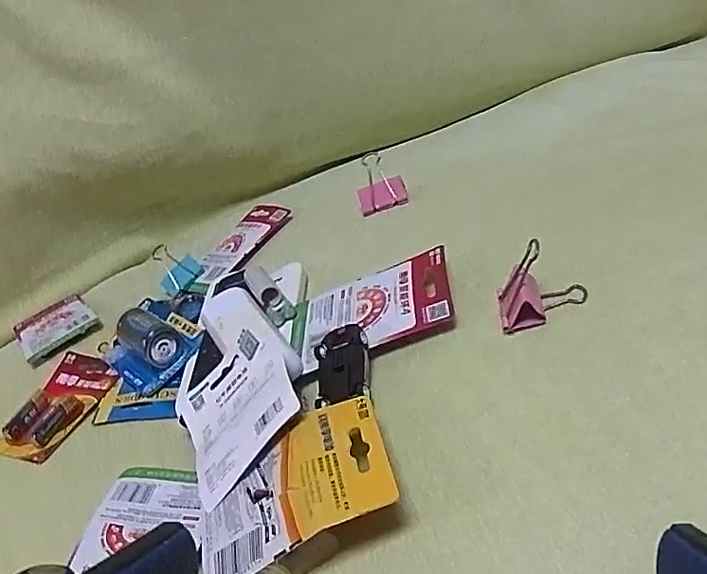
Camera-to-spot at (51,35) range? In inches, please. Answer in JSON.
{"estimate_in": 23.2}

How far does the spot at (244,536) lie from the point of view of this shot? In inches, please. Answer in JSON.
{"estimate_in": 13.3}

Check which of the spot at (83,28) and the spot at (319,413) is farther from the camera. Answer in JSON.
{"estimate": "spot at (83,28)"}

How far back from the lens is the spot at (552,177)? In inches, please. Answer in JSON.
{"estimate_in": 21.5}

how far apart the spot at (552,177) and the spot at (492,213)
In inches, please. Answer in JSON.
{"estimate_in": 2.4}

Are the camera and the spot at (492,213) less than 40 inches apart? Answer in JSON.
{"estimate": true}

dist the spot at (167,20) to the spot at (319,413)? In inches, please. Answer in JSON.
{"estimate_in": 16.9}

